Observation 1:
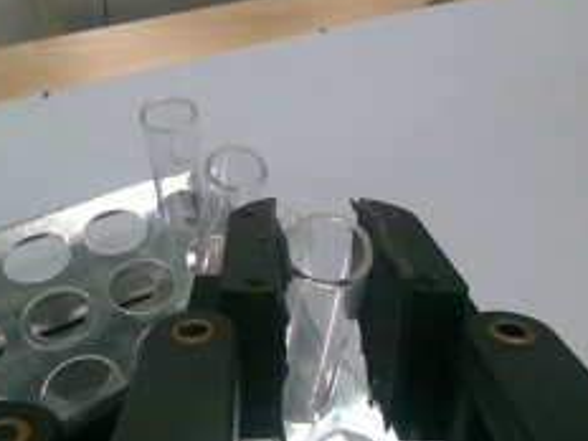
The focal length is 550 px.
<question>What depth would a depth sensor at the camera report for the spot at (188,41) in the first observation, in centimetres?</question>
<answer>42.4</answer>
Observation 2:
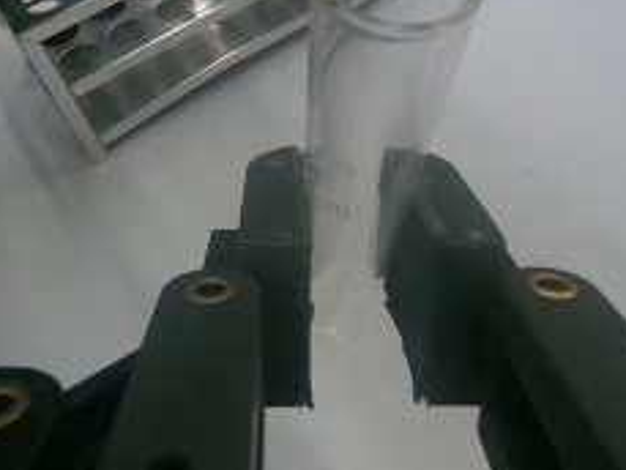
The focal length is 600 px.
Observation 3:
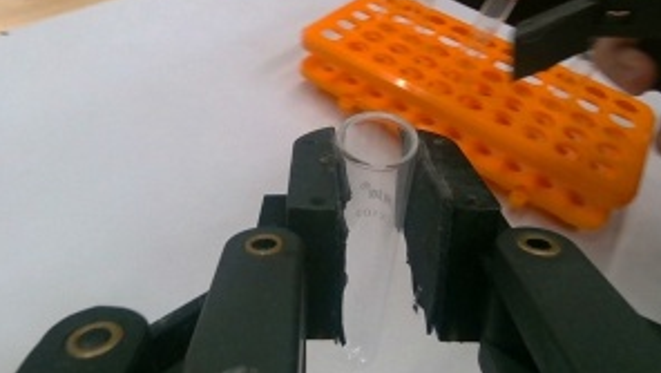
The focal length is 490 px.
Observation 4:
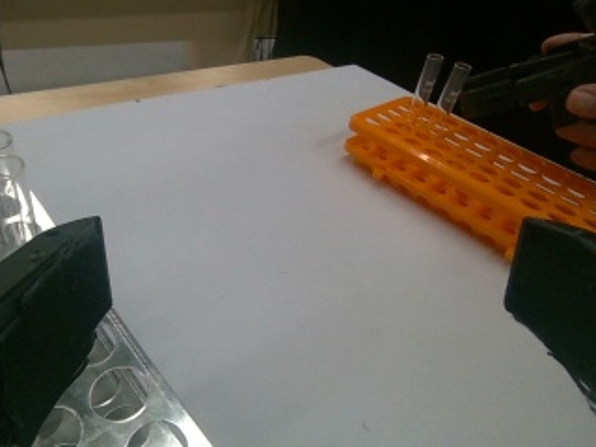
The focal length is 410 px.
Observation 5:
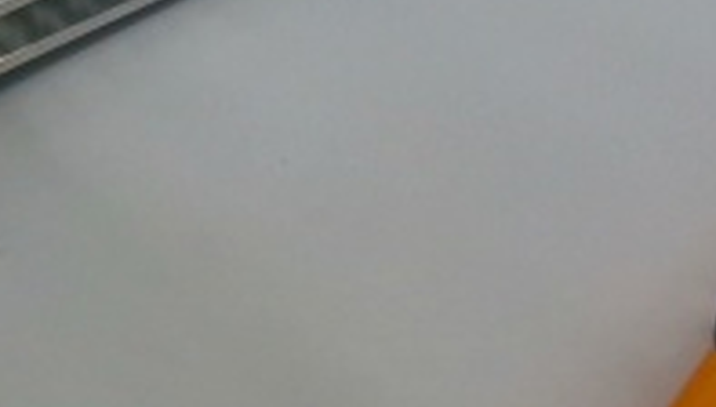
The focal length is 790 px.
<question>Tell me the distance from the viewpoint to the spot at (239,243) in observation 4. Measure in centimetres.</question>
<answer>30.6</answer>
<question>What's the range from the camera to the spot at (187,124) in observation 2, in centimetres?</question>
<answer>27.9</answer>
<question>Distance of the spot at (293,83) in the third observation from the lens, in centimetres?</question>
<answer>38.4</answer>
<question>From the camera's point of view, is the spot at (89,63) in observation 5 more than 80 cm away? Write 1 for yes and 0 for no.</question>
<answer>0</answer>
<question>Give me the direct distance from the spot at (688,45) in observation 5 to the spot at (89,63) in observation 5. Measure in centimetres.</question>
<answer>27.1</answer>
